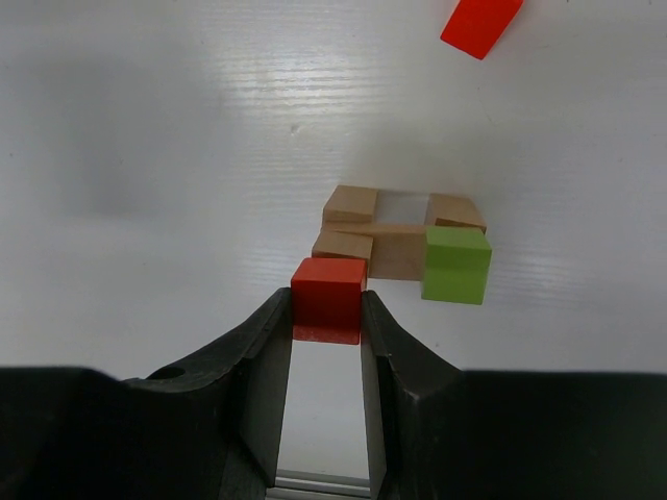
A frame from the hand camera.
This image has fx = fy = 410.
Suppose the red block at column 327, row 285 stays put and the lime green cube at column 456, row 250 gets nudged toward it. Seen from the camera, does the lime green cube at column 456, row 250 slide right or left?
Left.
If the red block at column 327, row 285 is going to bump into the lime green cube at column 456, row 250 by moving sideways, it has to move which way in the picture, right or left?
Right.
